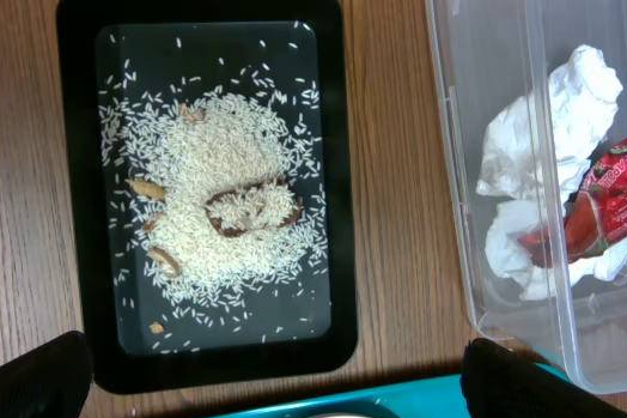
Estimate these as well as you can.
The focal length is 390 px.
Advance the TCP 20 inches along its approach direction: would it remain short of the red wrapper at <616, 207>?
No.
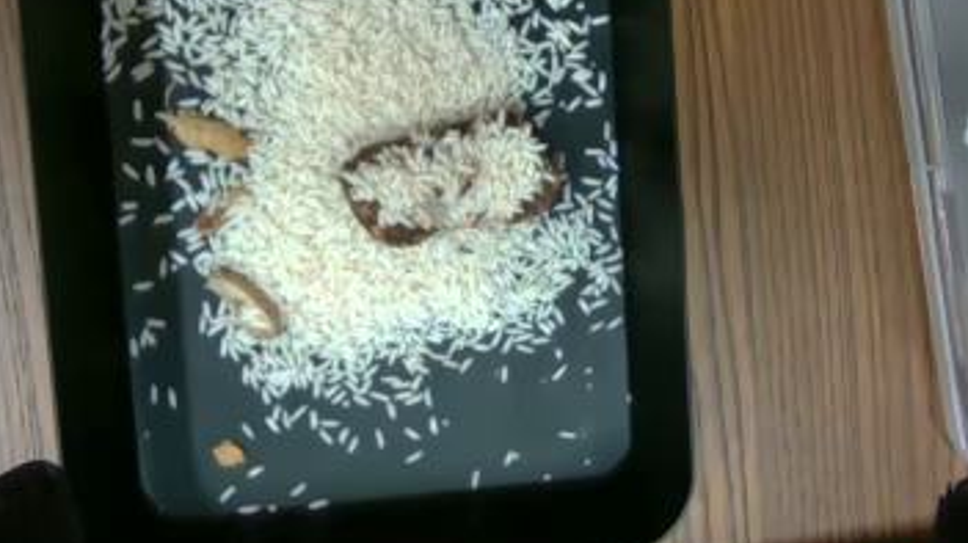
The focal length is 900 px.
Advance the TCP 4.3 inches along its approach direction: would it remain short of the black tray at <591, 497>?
Yes.
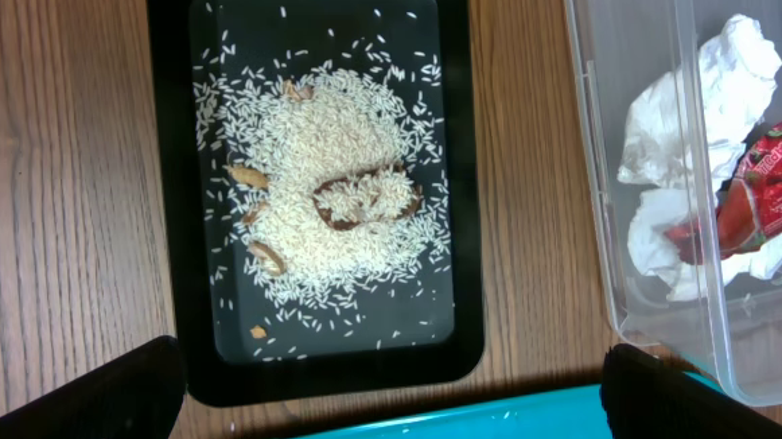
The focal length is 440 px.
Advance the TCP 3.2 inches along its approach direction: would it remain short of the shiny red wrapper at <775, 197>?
Yes.
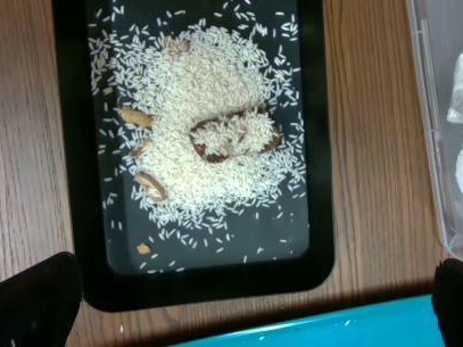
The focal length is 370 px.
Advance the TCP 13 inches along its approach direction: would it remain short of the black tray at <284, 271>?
No.
